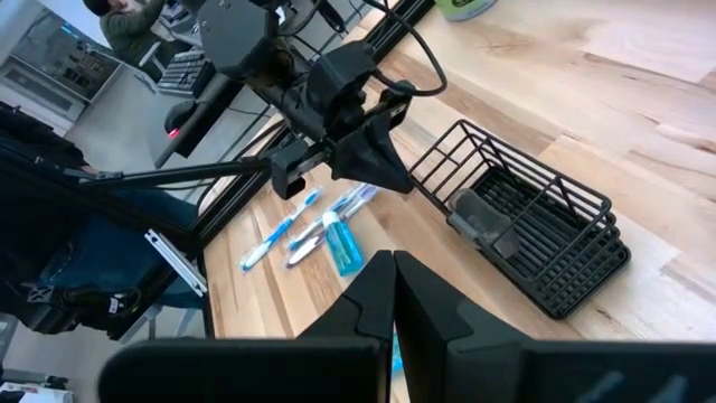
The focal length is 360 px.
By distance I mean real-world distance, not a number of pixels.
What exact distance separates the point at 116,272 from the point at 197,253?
7.53 inches

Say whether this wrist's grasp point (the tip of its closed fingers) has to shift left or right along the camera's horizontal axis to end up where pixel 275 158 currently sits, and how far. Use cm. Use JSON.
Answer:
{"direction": "left", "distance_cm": 8.0}

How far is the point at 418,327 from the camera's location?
0.243 feet

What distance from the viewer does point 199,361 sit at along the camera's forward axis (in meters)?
0.036

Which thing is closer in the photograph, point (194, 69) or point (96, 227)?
point (96, 227)

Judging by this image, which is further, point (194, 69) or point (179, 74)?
point (179, 74)

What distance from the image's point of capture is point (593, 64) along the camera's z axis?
39.0 cm

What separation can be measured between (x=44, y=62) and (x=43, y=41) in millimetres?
223

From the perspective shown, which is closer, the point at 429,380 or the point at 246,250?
the point at 429,380

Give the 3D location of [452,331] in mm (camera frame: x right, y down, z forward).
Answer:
(16, 22, 61)

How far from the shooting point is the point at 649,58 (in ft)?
1.166

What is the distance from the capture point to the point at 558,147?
371 millimetres

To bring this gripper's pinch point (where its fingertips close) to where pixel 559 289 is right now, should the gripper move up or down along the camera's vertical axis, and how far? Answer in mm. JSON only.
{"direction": "down", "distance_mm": 54}

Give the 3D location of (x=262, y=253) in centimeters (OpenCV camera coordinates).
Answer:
(-15.5, 8.2, 58.9)

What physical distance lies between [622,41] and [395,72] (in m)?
0.320

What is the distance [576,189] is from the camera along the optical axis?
0.339m

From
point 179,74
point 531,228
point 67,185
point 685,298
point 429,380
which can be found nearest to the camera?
point 429,380

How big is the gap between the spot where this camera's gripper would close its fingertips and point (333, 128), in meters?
0.253

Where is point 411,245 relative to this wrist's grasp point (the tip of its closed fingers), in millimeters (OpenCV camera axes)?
(51, 31, 315)

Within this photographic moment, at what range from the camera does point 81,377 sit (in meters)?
2.614

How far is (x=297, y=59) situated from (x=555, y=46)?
12.24 inches

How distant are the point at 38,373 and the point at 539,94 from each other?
12.051 ft

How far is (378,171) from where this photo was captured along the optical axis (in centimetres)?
34.2

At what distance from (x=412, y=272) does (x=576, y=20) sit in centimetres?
48.5

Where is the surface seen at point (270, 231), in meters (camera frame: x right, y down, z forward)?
(-0.148, 0.047, 0.612)

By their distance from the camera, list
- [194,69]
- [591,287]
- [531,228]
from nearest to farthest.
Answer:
1. [591,287]
2. [531,228]
3. [194,69]

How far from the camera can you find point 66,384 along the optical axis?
268.6 centimetres
